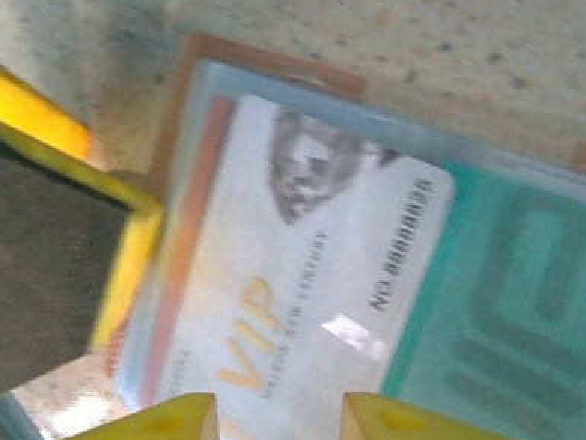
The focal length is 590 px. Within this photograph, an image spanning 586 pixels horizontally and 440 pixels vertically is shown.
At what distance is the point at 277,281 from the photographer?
0.404 ft

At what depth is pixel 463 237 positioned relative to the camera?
0.099 m

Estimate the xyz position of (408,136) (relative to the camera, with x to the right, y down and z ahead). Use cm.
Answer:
(2.1, -1.5, 10.8)

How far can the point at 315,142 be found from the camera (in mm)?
118

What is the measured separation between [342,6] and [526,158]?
0.051m

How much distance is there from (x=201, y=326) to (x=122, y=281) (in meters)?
0.022

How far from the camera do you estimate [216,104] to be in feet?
0.446

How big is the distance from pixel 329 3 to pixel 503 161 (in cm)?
5.4

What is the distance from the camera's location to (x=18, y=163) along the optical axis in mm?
100

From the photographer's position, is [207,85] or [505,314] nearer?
[505,314]

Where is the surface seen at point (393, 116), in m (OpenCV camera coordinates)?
(0.019, -0.020, 0.114)

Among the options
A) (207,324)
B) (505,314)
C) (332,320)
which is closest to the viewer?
(505,314)

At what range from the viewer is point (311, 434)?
0.393ft

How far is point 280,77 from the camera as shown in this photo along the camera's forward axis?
5.31 inches

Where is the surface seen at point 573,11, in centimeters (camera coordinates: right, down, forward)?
(4.6, -3.4, 9.7)

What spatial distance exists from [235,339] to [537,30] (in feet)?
0.280

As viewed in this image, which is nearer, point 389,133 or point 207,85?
point 389,133

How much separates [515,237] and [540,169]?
1.3cm

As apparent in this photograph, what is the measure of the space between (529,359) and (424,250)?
0.078ft

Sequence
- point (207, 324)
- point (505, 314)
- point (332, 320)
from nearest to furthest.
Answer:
point (505, 314) < point (332, 320) < point (207, 324)

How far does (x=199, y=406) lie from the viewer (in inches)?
3.29

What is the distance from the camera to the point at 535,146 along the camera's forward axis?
0.331ft
